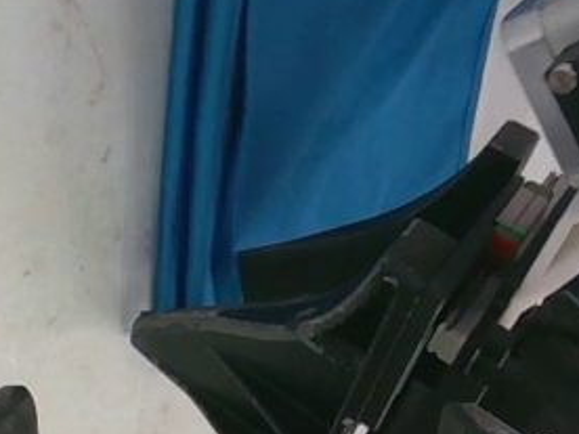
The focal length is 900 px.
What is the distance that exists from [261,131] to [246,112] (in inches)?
0.85

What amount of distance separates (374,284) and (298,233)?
163 millimetres

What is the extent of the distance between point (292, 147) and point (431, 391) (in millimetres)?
149

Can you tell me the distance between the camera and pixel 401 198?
0.443 metres

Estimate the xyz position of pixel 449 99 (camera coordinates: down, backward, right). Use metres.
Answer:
(-0.057, -0.460, 0.079)

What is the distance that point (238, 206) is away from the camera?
12.30 inches

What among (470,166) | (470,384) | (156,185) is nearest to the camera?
(470,384)

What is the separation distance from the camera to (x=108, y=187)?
27.1 cm

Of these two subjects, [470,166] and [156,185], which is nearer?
[470,166]

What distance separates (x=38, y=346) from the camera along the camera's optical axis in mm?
262

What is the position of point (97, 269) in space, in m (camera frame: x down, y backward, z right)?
(0.016, -0.275, -0.059)

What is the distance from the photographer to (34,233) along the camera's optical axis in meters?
0.250

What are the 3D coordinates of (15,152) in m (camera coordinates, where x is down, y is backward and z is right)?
(-0.017, -0.238, -0.073)

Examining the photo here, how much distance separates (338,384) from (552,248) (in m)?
0.067

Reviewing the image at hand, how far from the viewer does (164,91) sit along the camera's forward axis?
28.1 centimetres

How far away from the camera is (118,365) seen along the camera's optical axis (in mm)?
296

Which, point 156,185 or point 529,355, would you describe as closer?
point 529,355

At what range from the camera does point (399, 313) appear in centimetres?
20.3

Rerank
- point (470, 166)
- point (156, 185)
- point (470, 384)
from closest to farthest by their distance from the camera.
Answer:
point (470, 384) < point (470, 166) < point (156, 185)

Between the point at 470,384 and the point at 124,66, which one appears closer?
the point at 470,384

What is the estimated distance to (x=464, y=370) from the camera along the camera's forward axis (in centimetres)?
20.5

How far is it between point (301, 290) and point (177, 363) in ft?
0.151
